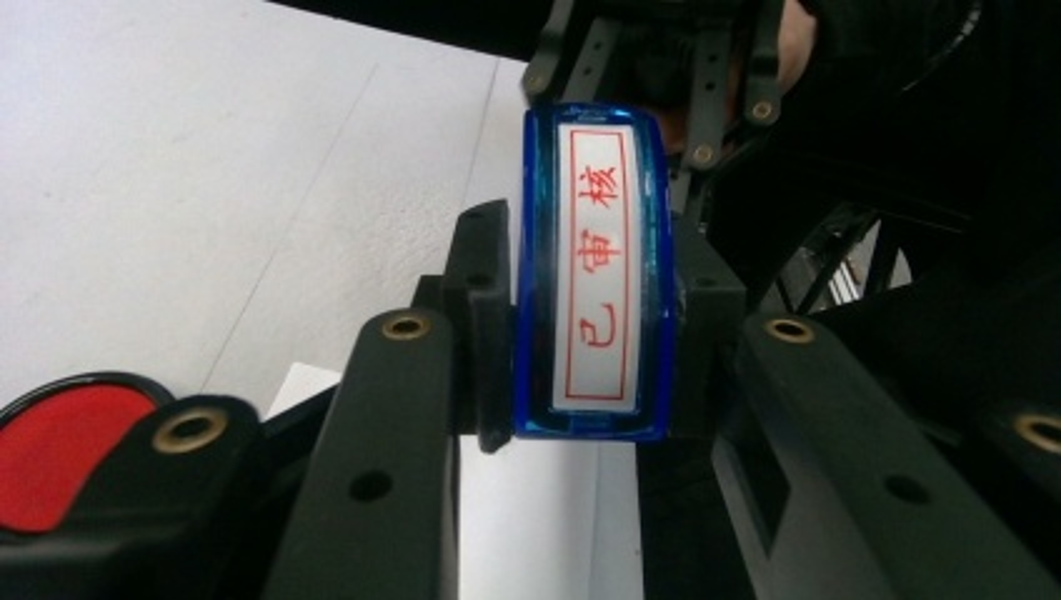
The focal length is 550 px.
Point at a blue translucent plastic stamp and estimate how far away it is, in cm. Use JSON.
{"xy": [594, 298], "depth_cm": 8.5}
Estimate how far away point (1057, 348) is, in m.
0.256
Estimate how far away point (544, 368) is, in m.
0.087
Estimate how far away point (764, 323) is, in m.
0.081
